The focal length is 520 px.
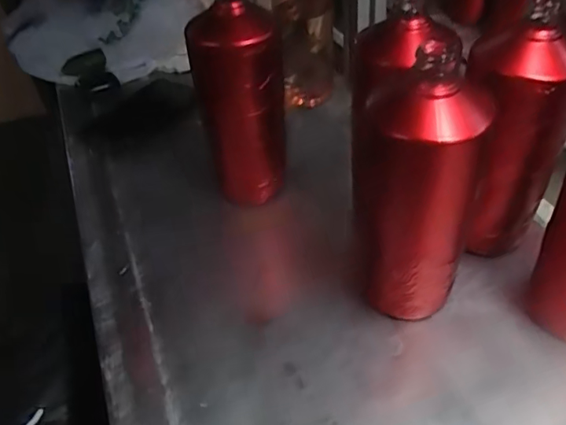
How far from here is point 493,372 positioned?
1.297 ft

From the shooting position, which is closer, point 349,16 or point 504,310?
point 504,310

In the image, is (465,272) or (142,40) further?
(142,40)

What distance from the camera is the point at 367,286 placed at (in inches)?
16.93

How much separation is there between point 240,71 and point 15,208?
0.52m

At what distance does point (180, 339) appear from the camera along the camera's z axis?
43.7 cm

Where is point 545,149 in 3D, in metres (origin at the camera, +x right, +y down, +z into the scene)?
(0.208, -0.050, 0.415)

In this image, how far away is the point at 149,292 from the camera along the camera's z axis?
18.73 inches

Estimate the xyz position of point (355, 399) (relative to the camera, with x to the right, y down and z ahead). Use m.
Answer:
(0.052, 0.134, 0.376)

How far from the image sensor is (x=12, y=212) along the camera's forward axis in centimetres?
81.2

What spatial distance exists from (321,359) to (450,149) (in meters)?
0.18

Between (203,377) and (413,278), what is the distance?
17.8 cm

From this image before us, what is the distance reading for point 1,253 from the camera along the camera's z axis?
850 mm

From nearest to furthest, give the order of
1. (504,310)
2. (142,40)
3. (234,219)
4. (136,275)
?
(504,310) → (136,275) → (234,219) → (142,40)

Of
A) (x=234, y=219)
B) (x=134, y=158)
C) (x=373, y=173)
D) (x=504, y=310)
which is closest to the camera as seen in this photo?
(x=373, y=173)

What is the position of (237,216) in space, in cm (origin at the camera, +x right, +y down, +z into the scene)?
(-4.7, 0.4, 54.6)

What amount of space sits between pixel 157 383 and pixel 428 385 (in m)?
0.20

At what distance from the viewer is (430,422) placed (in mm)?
364

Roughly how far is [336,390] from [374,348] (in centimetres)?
4.8

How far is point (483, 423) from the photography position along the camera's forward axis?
36.5 centimetres

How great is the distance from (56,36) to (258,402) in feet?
2.62

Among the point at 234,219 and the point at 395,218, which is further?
the point at 234,219

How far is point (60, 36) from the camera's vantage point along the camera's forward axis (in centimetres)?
91.7
